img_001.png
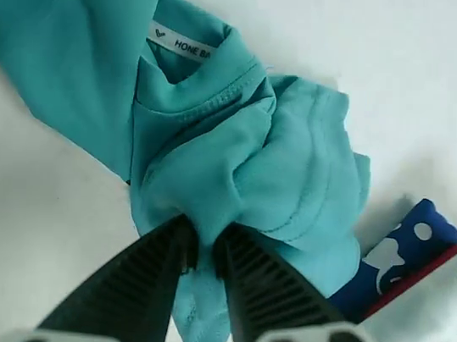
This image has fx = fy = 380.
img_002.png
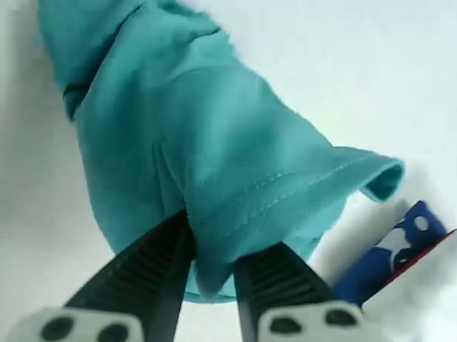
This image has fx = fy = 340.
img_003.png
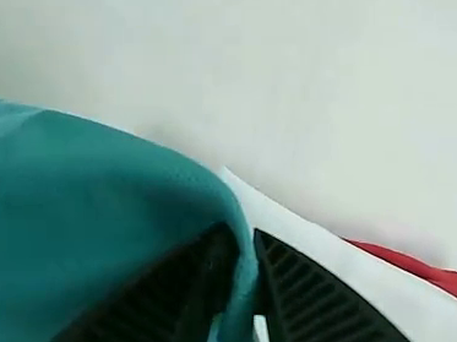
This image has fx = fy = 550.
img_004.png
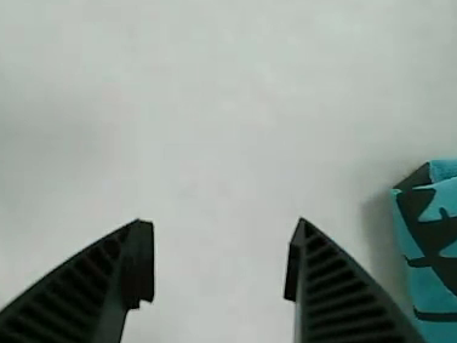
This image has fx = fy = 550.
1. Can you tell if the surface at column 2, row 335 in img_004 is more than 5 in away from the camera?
No.
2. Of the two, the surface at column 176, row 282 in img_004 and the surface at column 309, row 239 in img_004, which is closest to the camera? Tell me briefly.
Should be the surface at column 309, row 239 in img_004.
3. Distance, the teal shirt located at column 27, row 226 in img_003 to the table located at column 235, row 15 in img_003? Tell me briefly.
Approximately 6.3 in.
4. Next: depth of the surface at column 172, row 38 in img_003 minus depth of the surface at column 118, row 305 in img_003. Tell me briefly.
6.3 in.
